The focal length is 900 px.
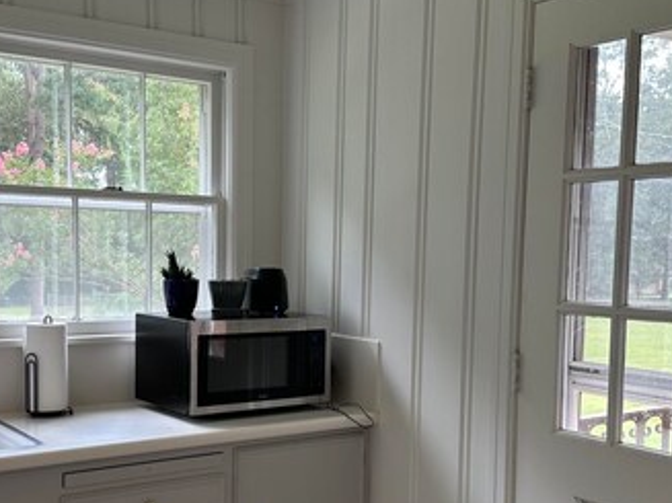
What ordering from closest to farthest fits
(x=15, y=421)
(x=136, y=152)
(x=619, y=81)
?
(x=619, y=81)
(x=15, y=421)
(x=136, y=152)

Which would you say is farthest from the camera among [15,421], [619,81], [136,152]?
[136,152]

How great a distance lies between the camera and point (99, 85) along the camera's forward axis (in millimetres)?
3083

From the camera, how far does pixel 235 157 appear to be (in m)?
3.31

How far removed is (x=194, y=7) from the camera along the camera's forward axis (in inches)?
127

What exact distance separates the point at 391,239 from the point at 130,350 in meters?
0.97

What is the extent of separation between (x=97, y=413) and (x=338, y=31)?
4.98ft

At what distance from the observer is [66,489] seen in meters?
2.34

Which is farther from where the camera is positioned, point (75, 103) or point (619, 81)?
point (75, 103)

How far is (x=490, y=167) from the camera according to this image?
8.40 feet

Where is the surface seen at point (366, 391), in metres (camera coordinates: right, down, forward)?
(0.10, 0.47, 2.98)

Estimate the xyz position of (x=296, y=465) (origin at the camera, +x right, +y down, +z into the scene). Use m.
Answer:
(-0.12, 0.68, 2.80)

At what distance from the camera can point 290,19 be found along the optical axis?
11.1ft

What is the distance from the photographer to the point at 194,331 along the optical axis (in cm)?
270

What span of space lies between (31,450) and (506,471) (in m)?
1.28

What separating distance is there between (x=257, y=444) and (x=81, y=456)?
22.6 inches

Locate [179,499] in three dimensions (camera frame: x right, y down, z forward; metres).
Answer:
(-0.45, 0.72, 2.54)

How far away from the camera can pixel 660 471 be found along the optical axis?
82.4 inches

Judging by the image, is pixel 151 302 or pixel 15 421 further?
pixel 151 302

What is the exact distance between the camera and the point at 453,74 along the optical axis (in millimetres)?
2703

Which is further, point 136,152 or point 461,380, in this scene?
point 136,152

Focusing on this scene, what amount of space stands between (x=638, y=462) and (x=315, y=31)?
6.18 feet

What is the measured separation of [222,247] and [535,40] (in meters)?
1.38
